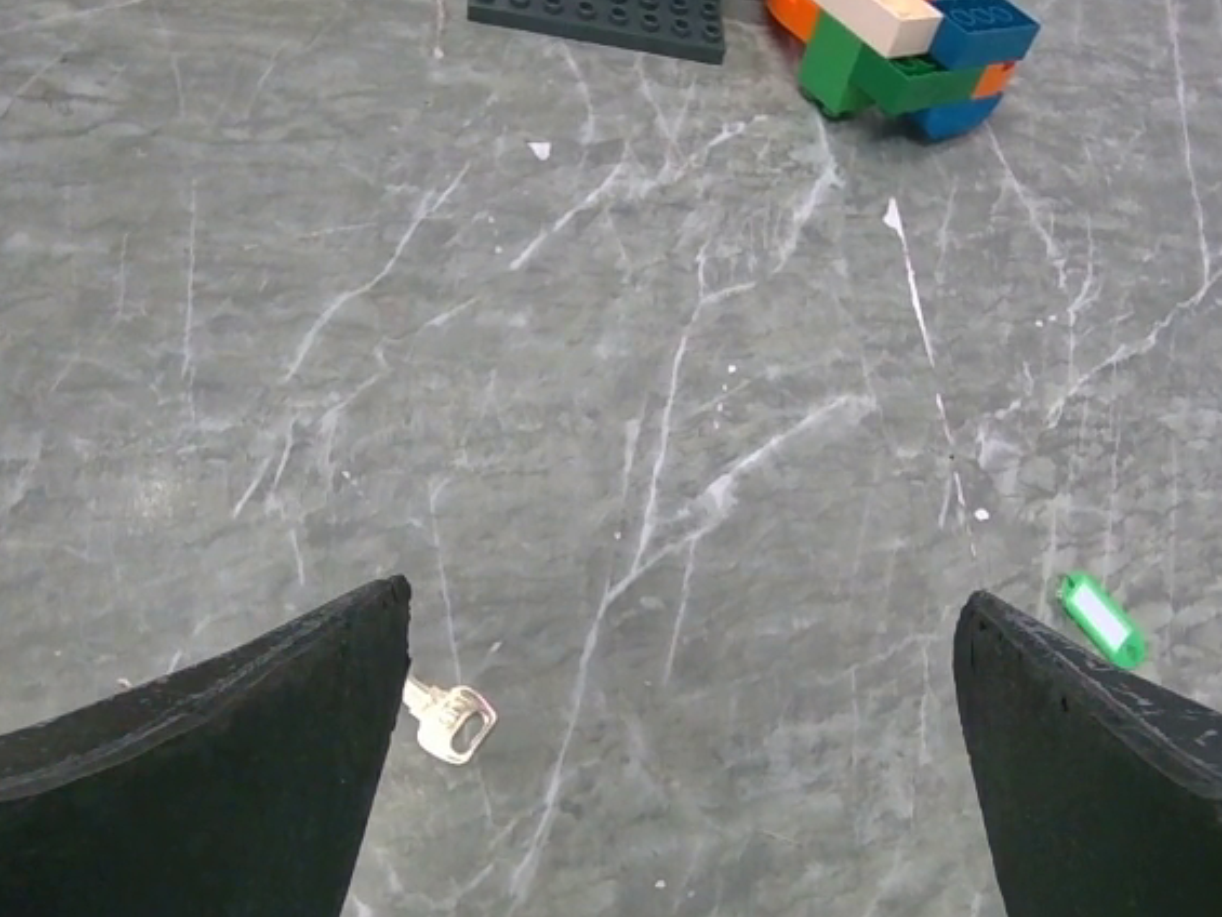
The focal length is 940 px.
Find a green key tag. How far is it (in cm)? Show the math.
Pixel: (1097, 621)
Edges: (1064, 578), (1139, 662)
Size in pixels = sqrt((1139 - 1064)^2 + (662 - 578)^2) = 113 px
Physical size: about 4.9 cm
Depth = focal length * physical size / size in pixels = 940 * 4.9 / 113 = 40.8 cm
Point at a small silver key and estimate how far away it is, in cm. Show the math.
Pixel: (450, 719)
Edges: (426, 750), (458, 686)
Size in pixels = sqrt((458 - 426)^2 + (750 - 686)^2) = 72 px
Physical size: about 2.3 cm
Depth = focal length * physical size / size in pixels = 940 * 2.3 / 72 = 30.0 cm
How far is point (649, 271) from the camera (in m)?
0.417
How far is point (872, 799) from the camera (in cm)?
34.9
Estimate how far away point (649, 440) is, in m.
0.382
